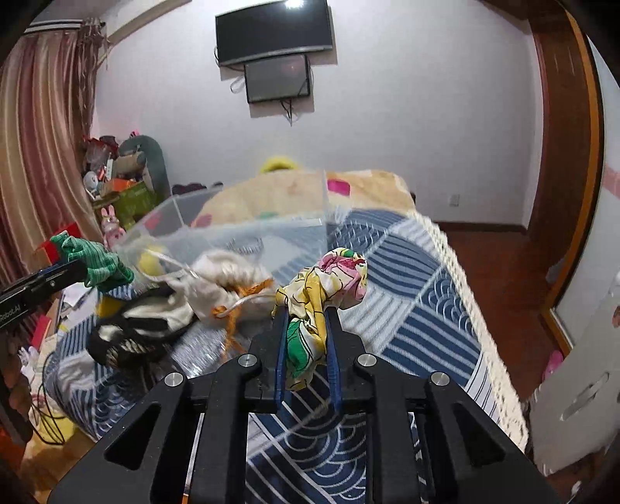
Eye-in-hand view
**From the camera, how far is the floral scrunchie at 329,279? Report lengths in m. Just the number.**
0.116

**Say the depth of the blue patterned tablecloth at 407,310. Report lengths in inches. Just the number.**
7.1

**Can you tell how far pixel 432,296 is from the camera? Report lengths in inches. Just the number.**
7.2

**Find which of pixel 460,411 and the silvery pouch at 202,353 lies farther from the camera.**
silvery pouch at 202,353

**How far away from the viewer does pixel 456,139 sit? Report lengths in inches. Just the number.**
49.6

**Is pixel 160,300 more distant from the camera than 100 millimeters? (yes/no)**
Yes

